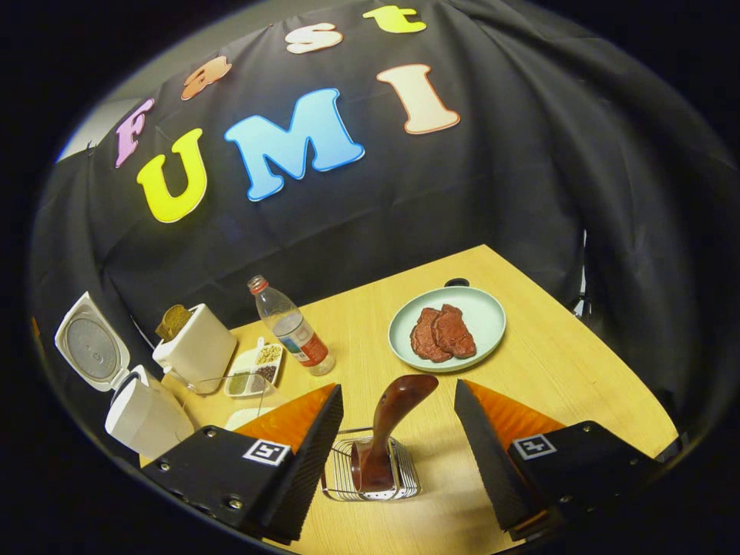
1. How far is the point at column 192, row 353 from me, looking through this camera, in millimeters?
429 mm
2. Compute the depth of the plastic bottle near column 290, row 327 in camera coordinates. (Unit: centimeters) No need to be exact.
37 cm
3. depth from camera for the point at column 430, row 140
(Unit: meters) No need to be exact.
0.57 m
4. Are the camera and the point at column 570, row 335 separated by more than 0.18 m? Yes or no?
yes
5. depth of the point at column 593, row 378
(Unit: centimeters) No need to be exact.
19 cm
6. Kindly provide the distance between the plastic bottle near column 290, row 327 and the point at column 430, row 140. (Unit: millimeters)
619 mm
